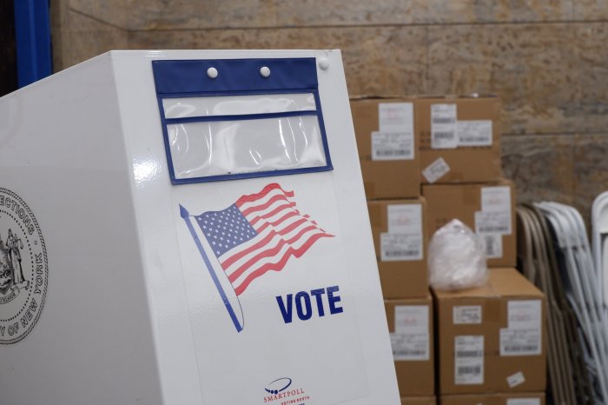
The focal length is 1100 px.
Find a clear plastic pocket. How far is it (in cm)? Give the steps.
Pixel: (242, 136)
Edges: (168, 136), (322, 135)
Apparent size = sqrt((322 - 168)**2 + (136 - 135)**2) = 154 px
Real size ~ 29.2 cm
Depth = focal length * real size / apparent size = 1100 * 29.2 / 154 = 208.6 cm
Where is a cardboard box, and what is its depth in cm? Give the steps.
Pixel: (492, 336)
Edges: (471, 393), (516, 270)
Apparent size = sqrt((516 - 471)**2 + (393 - 270)**2) = 131 px
Real size ~ 45.1 cm
Depth = focal length * real size / apparent size = 1100 * 45.1 / 131 = 378.7 cm
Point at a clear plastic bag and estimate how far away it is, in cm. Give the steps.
Pixel: (456, 258)
Edges: (452, 220), (460, 288)
Apparent size = sqrt((460 - 452)**2 + (288 - 220)**2) = 68 px
Real size ~ 24.5 cm
Depth = focal length * real size / apparent size = 1100 * 24.5 / 68 = 396.3 cm
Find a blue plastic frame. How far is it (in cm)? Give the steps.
Pixel: (237, 85)
Edges: (157, 92), (320, 104)
Apparent size = sqrt((320 - 157)**2 + (104 - 92)**2) = 163 px
Real size ~ 30.8 cm
Depth = focal length * real size / apparent size = 1100 * 30.8 / 163 = 207.9 cm
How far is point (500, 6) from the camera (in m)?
4.523
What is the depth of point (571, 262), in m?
4.147
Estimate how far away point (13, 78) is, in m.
3.218
